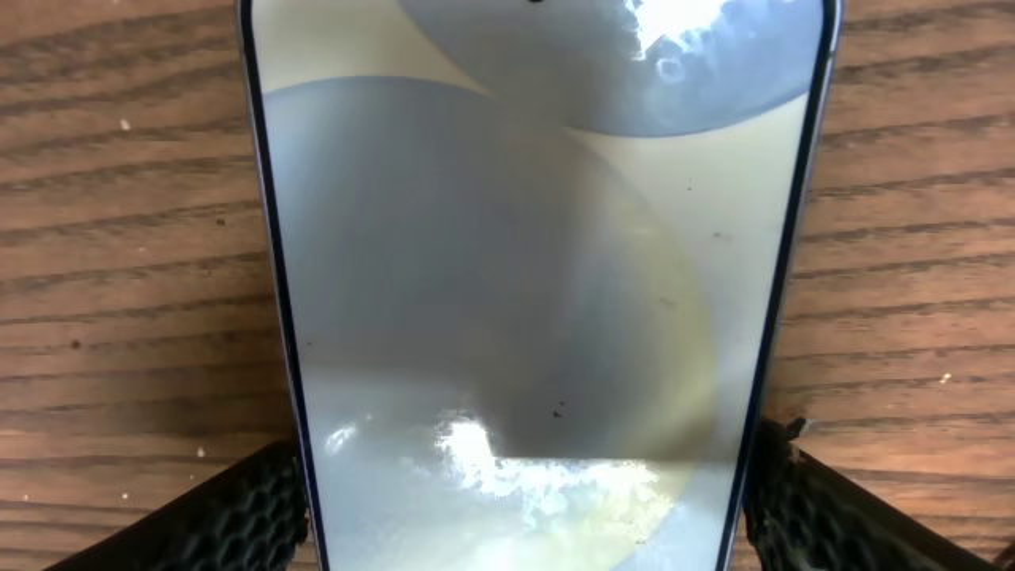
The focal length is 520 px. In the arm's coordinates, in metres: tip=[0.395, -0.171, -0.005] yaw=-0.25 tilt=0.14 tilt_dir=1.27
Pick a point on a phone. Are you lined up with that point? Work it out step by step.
Phone: pixel (540, 238)
Going straight down, the gripper lands at: (503, 468)
Error right in the picture ≈ 0.004 m
Error up in the picture ≈ 0.045 m
Picture right, in the arm's axes = (cos(yaw), sin(yaw)) = (cos(-0.25), sin(-0.25)) = (0.969, -0.247)
Picture up, in the arm's axes = (-sin(yaw), cos(yaw)) = (0.247, 0.969)
Move = error right × picture right + error up × picture up = 0.004 × (0.969, -0.247) + 0.045 × (0.247, 0.969) = (0.015, 0.043) m
Goal = tip + move = (0.395, -0.171) + (0.015, 0.043) = (0.410, -0.128) m
Length of the move = √(0.015² + 0.043²) = 0.046 m
Lined up (within 0.02 m)? 0.046 ≥ 0.02, so no
